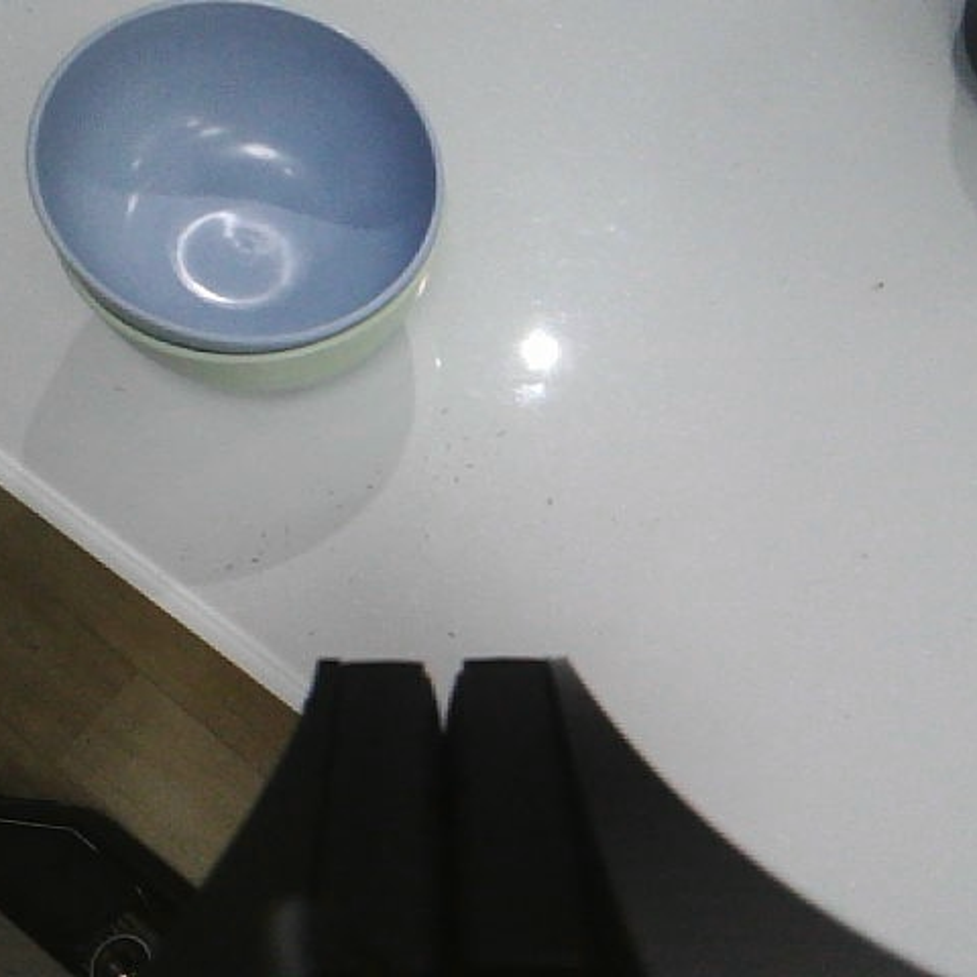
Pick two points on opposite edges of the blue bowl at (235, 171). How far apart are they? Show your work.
True size ≈ 12.9 cm
Edges: (29, 178), (440, 178)
Size in pixels = 440 − 29 = 411 px
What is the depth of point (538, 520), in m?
0.347
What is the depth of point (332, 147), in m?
0.383
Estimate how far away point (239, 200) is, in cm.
39.3
